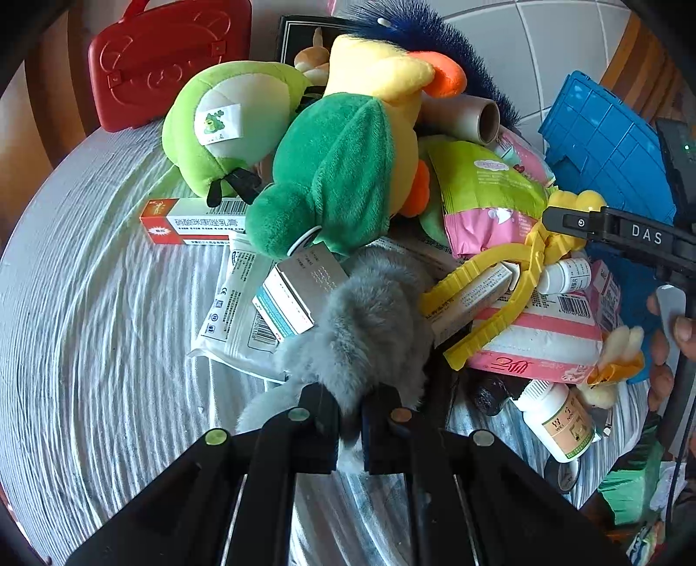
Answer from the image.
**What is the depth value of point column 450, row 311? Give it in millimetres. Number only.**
147

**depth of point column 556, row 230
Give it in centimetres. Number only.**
14.2

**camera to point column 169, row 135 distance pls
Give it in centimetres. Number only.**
20.2

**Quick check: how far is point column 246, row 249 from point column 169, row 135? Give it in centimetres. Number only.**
17.8

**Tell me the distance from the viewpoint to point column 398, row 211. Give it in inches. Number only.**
6.9

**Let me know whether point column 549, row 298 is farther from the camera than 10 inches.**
No

